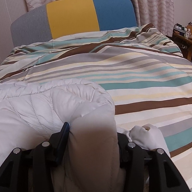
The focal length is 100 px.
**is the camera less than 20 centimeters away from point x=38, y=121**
Yep.

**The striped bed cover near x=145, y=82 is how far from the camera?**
18.9 centimeters.

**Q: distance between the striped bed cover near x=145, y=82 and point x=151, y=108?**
6.4 centimeters.

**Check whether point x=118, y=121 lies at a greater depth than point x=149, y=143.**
Yep.

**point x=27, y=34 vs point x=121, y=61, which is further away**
Point x=27, y=34.

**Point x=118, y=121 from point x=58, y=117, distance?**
8.2 centimeters.

